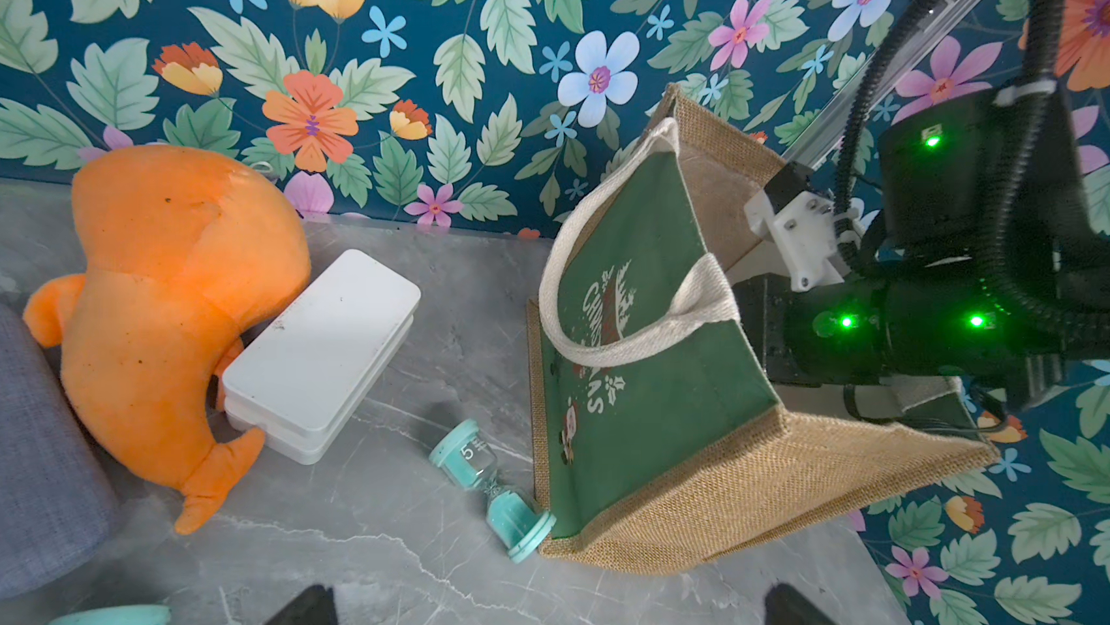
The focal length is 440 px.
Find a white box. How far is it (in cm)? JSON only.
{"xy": [321, 351], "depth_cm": 29.2}
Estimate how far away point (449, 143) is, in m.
0.422
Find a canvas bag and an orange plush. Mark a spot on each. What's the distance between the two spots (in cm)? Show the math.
Canvas bag: pixel (732, 480), depth ≈ 25.4 cm
Orange plush: pixel (169, 288), depth ≈ 25.3 cm
Gap in the image plane ≈ 34.2 cm
Depth gap = 25.4 − 25.3 = 0.1 cm
Distance = √(gap in the image plane² + depth gap²) = √(34.2² + 0.1²) = 34.2 cm
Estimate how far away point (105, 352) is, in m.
0.235
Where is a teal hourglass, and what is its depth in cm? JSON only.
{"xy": [491, 490], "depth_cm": 33.5}
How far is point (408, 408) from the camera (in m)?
0.360
